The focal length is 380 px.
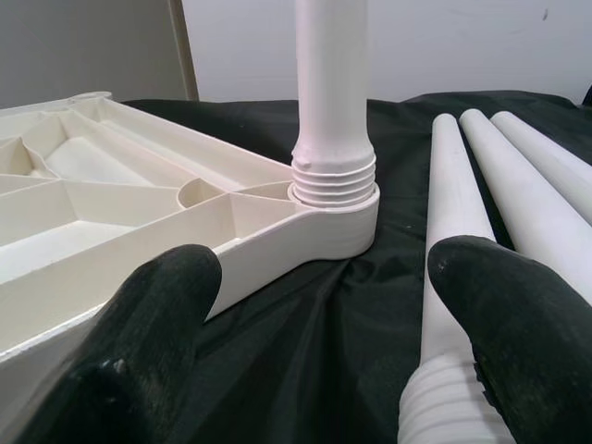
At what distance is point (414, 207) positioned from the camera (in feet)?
0.847

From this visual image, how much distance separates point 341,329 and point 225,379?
5.2 centimetres

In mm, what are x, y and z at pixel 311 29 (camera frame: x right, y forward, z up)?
(7, 164, 83)

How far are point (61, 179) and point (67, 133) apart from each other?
20.8 cm

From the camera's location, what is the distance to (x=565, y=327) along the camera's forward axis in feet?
0.204

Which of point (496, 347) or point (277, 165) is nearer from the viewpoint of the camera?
point (496, 347)

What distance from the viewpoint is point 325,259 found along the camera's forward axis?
0.208 meters

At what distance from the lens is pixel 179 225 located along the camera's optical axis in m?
0.199

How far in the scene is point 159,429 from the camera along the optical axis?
0.208 feet

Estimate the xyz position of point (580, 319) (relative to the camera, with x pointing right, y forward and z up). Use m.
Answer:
(0.049, 0.064, -0.018)

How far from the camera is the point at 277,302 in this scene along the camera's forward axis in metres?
0.180

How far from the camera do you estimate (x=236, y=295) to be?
0.174 meters

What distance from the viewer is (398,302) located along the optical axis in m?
0.174

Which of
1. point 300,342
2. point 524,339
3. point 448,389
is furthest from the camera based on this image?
point 300,342

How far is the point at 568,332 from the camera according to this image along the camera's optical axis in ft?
0.203

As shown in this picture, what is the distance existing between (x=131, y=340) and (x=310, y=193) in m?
0.142

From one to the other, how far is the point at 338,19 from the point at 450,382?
14.4 cm

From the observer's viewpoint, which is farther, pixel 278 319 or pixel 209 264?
pixel 278 319

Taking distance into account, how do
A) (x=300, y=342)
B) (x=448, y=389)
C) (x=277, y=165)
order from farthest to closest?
(x=277, y=165) > (x=300, y=342) > (x=448, y=389)

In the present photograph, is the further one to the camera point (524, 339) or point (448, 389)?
point (448, 389)

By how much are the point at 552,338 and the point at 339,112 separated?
139mm

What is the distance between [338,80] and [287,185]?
7.0cm

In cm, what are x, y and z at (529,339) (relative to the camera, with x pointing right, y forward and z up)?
(4.0, 6.4, -2.1)
